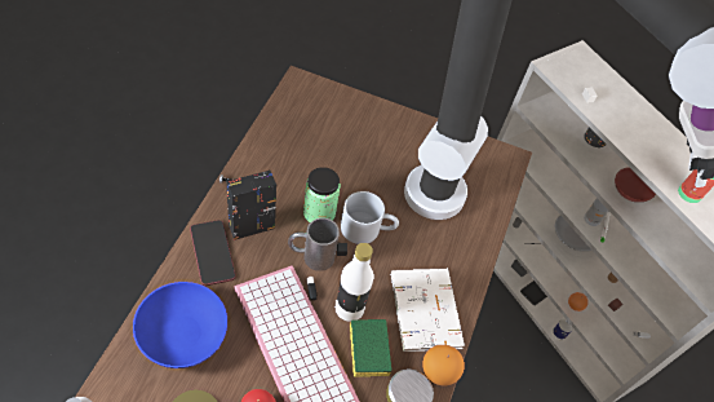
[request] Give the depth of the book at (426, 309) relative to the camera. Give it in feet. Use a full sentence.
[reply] Relative to the camera, the book at (426, 309) sits at a depth of 4.7 ft.
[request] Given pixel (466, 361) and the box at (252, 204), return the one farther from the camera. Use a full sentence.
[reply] Measured from the camera, the farther of pixel (466, 361) and the box at (252, 204) is pixel (466, 361).
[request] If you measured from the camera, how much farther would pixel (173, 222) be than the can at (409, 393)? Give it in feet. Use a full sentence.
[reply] The distance from the camera to pixel (173, 222) exceeds that to the can at (409, 393) by 4.0 ft.
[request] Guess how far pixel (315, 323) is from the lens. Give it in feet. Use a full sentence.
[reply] In camera coordinates, pixel (315, 323) has a depth of 4.5 ft.
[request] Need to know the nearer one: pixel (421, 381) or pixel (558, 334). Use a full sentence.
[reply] Of pixel (421, 381) and pixel (558, 334), the camera is closer to pixel (421, 381).
